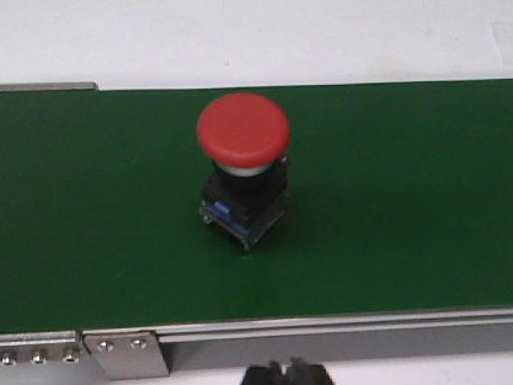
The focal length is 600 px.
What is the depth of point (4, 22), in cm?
46.5
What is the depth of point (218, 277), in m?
0.302
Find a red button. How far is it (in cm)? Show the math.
Location: (242, 127)
Opposite edges: (197, 130), (288, 130)
Span in the image = 288 − 197 = 91 px
True span ≈ 3.8 cm
Depth = focal length × true span ÷ span in the image = 600 × 3.8 ÷ 91 = 25.1 cm
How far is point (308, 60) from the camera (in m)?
0.464
